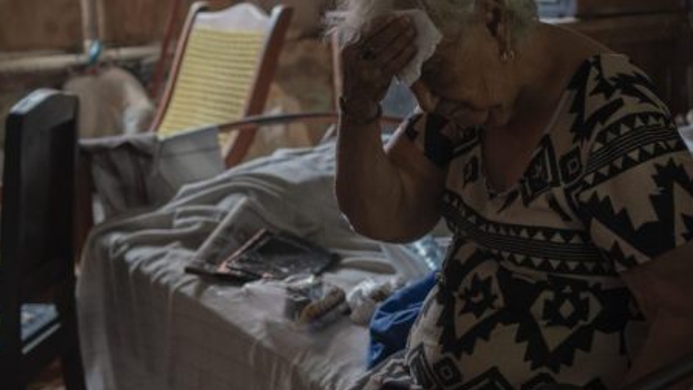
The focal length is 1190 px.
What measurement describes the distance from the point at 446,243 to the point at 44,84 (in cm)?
226

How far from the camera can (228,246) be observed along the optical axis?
2832 millimetres

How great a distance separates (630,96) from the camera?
152cm

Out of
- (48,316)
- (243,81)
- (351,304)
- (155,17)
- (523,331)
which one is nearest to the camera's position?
(523,331)

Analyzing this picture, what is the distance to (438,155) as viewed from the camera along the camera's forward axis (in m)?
1.80

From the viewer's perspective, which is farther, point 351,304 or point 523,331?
point 351,304

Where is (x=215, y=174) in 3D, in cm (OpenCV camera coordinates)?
(-37, -6, 339)

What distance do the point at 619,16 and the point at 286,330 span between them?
5.69ft

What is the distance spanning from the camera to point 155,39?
463 centimetres

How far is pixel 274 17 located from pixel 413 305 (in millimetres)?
1858

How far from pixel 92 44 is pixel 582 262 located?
3.27 m

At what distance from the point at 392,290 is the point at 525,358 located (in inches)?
33.5

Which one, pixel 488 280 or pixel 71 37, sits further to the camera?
pixel 71 37

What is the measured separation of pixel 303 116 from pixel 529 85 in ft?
5.69

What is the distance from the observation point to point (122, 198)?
3.27m

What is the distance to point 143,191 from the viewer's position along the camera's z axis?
3270 mm

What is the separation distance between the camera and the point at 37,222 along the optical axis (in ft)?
8.70

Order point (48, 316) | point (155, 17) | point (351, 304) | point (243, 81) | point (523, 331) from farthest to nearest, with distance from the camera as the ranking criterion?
point (155, 17) > point (243, 81) > point (48, 316) > point (351, 304) > point (523, 331)

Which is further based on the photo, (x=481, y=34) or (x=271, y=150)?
(x=271, y=150)

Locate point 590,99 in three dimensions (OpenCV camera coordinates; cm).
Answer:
(32, -12, 154)

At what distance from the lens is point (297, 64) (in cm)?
473

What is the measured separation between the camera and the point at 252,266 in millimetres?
2710

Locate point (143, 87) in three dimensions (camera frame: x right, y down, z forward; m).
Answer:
(-0.77, -0.40, 4.55)
